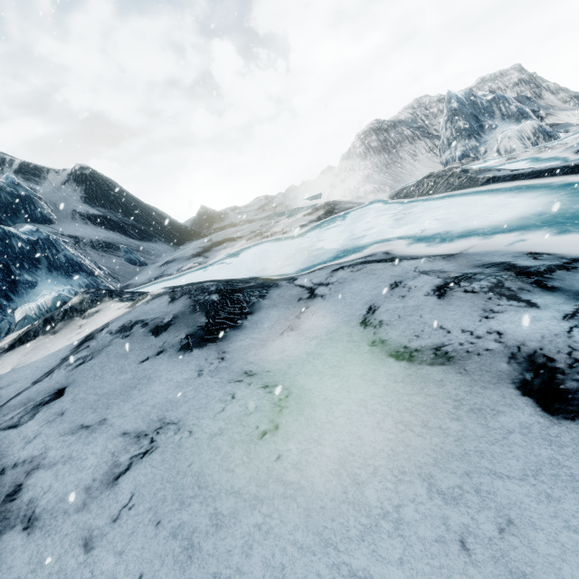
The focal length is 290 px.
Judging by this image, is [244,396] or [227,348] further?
[227,348]

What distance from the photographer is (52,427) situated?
4.22 m

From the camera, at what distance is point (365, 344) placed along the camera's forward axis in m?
3.84

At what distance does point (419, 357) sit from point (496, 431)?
1.05m

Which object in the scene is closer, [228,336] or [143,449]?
[143,449]

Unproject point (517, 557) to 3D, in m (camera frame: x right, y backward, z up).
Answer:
(1.25, -1.59, -1.47)

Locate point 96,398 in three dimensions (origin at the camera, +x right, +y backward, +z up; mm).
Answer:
(-3117, -4672, -1759)

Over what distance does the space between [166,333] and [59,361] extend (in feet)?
10.4

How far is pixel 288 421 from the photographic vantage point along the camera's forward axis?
307cm

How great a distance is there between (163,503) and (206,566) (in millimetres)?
761

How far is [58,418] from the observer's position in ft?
14.5

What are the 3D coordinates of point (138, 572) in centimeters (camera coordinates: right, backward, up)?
(-110, -212, -207)

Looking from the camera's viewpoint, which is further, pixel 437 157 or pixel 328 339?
pixel 437 157

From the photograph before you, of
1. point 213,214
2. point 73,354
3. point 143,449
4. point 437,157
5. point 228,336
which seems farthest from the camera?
point 213,214

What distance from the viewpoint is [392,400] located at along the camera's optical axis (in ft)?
9.46

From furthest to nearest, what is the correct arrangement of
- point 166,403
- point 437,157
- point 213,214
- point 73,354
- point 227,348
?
1. point 213,214
2. point 437,157
3. point 73,354
4. point 227,348
5. point 166,403

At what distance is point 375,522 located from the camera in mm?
1985

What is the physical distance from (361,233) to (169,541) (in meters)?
11.4

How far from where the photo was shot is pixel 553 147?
545 inches

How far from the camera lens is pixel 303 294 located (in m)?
6.52

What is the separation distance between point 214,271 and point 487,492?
14007mm

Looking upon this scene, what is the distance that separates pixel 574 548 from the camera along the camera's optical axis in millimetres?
1538

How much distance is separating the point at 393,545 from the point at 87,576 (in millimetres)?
2286
